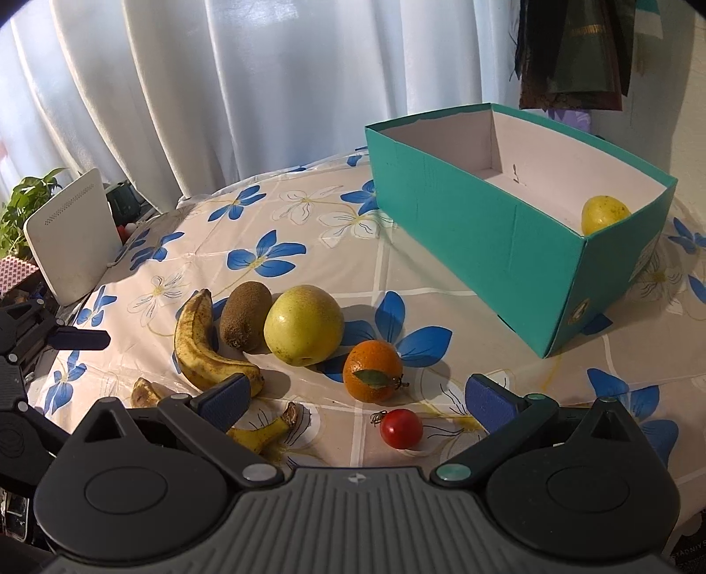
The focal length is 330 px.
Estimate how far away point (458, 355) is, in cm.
23.9
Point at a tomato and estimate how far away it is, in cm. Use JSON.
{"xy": [400, 427], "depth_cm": 18.8}
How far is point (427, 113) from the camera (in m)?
0.361
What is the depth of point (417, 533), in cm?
4.1
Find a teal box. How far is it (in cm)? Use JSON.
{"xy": [491, 186], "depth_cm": 19.6}
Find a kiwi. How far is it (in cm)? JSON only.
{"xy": [246, 309], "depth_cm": 26.8}
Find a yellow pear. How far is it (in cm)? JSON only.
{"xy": [305, 319], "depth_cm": 22.7}
